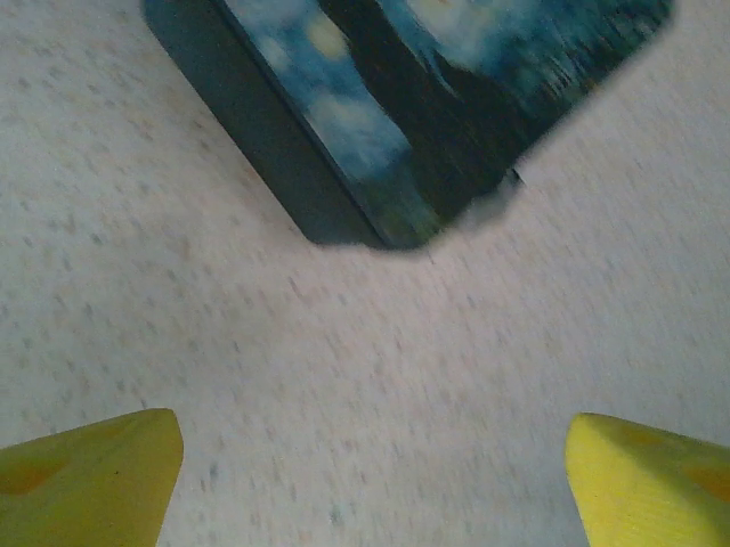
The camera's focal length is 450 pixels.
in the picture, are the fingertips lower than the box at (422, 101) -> Yes
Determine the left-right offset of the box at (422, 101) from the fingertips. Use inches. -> 0.6 inches to the right
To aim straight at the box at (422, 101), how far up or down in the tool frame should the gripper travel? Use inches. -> 2.3 inches up
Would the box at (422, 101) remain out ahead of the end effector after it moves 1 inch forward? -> Yes
